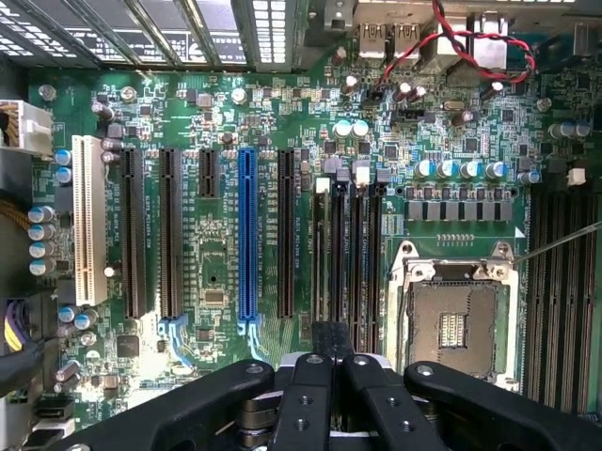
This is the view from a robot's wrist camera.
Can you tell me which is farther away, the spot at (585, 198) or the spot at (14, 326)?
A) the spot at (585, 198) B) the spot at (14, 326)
A
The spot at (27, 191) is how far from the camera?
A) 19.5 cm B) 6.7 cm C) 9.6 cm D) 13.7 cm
A
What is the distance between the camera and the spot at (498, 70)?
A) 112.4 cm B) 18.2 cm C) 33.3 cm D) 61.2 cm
B
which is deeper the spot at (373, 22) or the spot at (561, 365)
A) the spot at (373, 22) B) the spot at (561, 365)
B
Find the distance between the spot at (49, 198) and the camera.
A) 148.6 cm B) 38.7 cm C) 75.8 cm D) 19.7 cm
D
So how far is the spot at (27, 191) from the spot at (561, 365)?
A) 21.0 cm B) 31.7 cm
B
